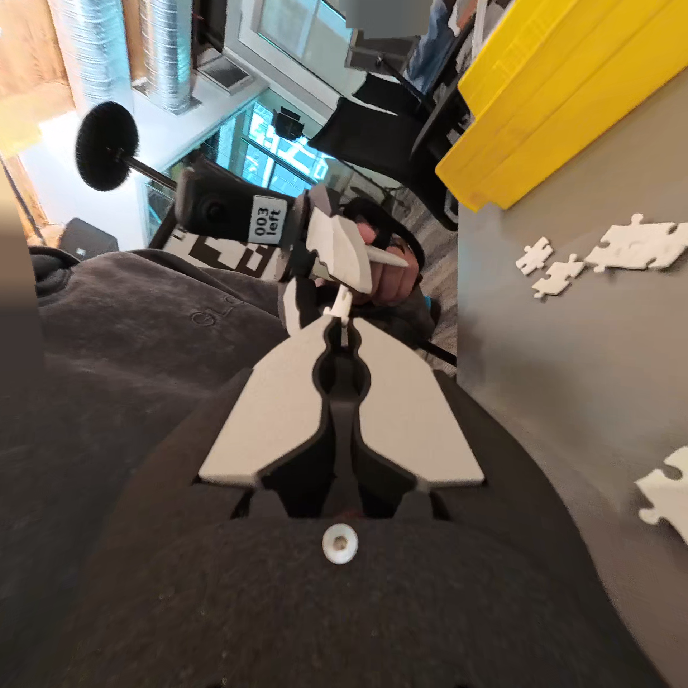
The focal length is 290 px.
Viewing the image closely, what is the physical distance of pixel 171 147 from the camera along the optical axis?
288.9 centimetres

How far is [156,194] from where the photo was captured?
334.1 cm

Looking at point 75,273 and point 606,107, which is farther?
point 75,273

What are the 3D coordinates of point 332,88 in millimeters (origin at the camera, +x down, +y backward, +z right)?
(-3731, -4212, -170)

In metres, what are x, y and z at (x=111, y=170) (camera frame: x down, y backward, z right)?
(-0.870, -1.447, -1.163)

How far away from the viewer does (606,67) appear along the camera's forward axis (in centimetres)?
22.1

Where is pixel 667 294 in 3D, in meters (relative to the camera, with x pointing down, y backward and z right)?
(-0.028, -0.161, 0.180)

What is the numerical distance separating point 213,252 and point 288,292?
494 millimetres

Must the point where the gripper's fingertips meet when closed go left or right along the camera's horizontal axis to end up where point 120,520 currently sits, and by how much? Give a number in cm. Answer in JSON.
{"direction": "left", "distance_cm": 4.2}

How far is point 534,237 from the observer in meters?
0.278

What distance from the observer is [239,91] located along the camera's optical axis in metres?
3.753

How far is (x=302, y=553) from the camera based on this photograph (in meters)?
0.048

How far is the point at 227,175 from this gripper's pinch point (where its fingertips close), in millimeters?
168

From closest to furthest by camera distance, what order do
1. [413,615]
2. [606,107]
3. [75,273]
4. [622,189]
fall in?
[413,615] < [622,189] < [606,107] < [75,273]

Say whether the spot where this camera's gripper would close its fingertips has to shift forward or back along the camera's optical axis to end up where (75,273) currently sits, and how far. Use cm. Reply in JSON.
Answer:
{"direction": "forward", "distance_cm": 17.3}

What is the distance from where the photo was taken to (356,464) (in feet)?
0.246

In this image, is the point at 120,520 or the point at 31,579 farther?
the point at 31,579

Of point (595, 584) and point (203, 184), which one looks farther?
point (203, 184)

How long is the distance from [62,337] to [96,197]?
3.396m

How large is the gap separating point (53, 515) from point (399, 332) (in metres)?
0.331

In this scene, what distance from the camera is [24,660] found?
0.145 m

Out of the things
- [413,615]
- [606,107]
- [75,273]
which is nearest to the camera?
[413,615]

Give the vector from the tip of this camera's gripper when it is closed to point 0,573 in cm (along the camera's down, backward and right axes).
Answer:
(13.5, -1.4, -18.7)

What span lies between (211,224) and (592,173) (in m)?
0.323

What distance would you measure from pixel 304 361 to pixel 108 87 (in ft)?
11.749

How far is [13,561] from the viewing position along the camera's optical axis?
162mm
